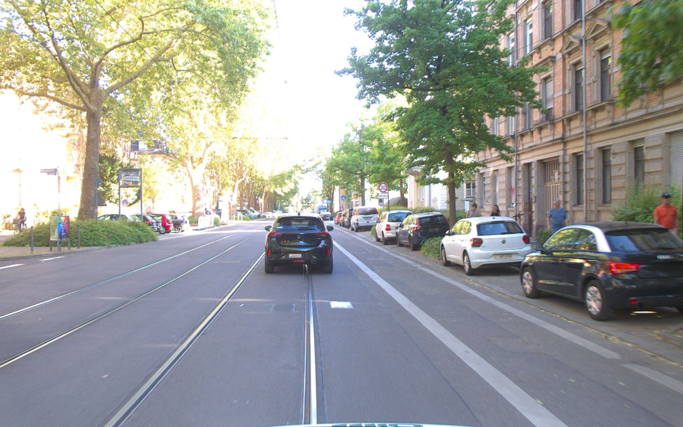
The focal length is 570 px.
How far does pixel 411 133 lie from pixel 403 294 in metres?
8.06

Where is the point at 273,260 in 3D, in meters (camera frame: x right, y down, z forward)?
(-1.71, 1.11, 13.37)

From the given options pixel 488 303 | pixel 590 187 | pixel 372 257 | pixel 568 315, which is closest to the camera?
pixel 568 315

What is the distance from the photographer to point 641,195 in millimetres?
16251

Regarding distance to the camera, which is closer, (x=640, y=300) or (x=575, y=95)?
(x=640, y=300)

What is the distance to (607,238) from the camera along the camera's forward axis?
29.2 feet

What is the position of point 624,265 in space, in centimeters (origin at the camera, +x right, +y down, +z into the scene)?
(409, 79, 845)

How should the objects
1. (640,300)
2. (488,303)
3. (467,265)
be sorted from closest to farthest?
(640,300)
(488,303)
(467,265)

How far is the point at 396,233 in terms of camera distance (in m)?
28.7

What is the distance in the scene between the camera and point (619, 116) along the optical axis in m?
20.1

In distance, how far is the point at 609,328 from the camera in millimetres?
8071

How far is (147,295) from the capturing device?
35.1 feet

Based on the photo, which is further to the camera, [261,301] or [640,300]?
[261,301]

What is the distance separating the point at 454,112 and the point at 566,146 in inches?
304

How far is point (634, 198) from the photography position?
16722mm

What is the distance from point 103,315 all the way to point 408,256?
14169mm

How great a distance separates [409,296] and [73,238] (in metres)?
18.5

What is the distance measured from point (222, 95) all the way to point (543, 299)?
26.0m

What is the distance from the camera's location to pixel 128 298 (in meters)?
10.4

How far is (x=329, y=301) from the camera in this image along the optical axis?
989 centimetres

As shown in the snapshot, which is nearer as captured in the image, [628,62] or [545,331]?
[545,331]

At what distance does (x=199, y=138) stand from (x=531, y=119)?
40.2m

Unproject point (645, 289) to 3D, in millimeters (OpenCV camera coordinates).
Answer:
(4263, 1087, 8219)
